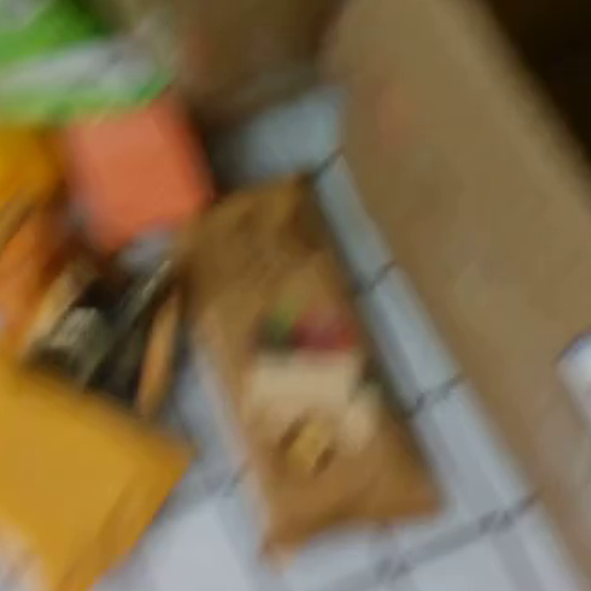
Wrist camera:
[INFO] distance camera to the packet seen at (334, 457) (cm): 37.2
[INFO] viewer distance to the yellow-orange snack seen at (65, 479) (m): 0.352
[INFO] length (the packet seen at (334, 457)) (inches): 4.7
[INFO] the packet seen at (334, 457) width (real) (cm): 5.3
